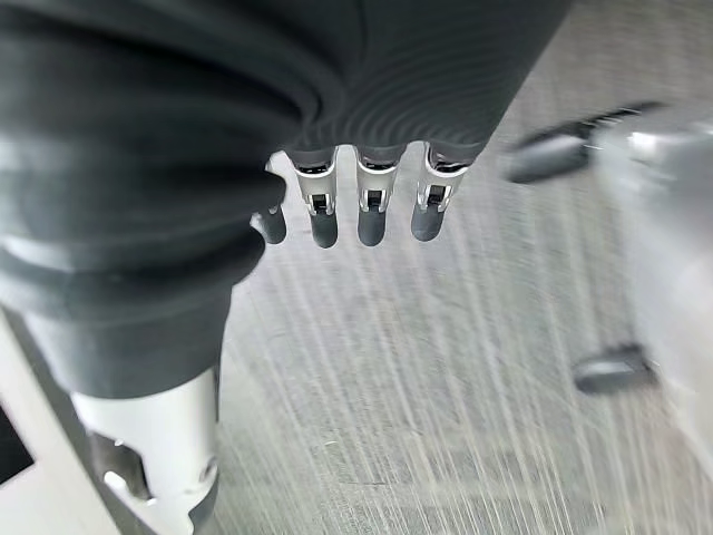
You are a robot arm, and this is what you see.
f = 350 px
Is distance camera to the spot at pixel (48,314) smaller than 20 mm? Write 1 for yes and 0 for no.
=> 0
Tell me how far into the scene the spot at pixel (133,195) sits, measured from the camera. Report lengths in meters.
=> 0.038 m
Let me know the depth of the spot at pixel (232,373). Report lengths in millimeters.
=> 883 mm
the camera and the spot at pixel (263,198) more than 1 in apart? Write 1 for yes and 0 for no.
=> 1
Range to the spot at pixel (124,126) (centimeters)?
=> 3.6 cm
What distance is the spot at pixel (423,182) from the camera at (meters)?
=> 0.151 m
